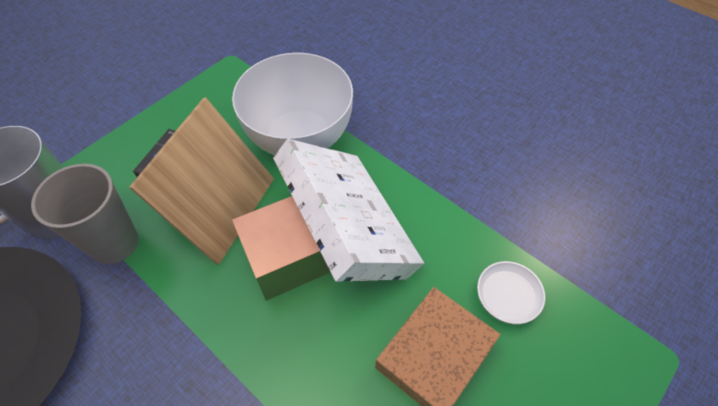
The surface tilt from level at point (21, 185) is 89°.
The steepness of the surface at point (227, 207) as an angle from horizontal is 61°.
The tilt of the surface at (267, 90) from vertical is 24°.
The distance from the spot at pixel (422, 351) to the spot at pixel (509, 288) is 12.2 centimeters.
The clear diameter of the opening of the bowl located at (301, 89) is 13.3 centimeters.
